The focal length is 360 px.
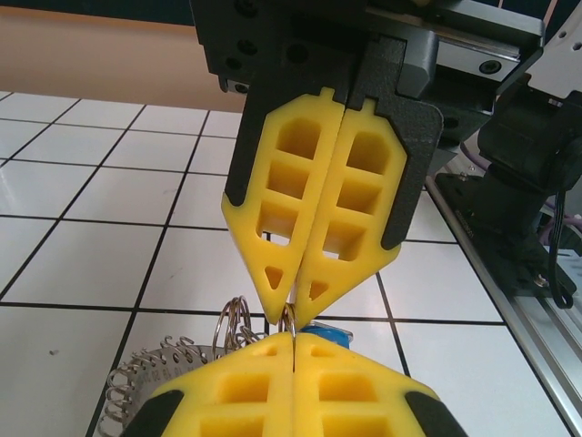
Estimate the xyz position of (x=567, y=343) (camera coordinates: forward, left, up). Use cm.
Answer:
(28.9, -22.6, -10.0)

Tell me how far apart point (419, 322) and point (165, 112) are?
1.539 ft

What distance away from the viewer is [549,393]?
253 millimetres

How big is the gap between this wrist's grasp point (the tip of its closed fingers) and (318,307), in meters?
0.014

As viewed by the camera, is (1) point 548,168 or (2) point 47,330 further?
(1) point 548,168

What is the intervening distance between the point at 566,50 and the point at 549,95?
3.4 centimetres

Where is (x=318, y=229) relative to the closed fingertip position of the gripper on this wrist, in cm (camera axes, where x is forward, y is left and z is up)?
(0.6, -0.7, 3.2)

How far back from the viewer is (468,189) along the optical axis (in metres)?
0.450

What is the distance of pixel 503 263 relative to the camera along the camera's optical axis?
1.137ft

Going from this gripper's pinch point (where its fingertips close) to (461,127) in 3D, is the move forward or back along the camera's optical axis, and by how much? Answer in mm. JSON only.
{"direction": "forward", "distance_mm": 36}

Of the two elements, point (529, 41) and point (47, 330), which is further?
point (47, 330)

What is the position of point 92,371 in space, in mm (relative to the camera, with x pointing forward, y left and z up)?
(231, 128, -98)

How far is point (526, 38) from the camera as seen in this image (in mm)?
105

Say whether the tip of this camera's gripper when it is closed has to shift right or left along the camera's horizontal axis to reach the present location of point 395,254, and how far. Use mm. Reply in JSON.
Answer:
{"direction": "right", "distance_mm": 28}

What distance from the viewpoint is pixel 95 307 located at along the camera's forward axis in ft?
0.884

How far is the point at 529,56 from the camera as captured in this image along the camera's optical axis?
107 millimetres

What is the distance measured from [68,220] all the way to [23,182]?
0.303 feet

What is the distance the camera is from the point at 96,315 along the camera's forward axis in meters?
0.264

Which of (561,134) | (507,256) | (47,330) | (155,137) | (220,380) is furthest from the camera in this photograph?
(155,137)

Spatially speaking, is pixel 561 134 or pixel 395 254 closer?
pixel 395 254

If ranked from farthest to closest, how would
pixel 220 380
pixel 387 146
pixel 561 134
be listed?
1. pixel 561 134
2. pixel 387 146
3. pixel 220 380

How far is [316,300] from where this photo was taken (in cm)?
10.1

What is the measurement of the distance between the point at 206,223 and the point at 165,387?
0.985 feet

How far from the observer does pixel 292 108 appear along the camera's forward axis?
9.8 cm

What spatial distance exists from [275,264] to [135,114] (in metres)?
0.525

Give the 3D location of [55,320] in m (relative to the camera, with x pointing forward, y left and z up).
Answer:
(0.257, 0.168, -0.072)
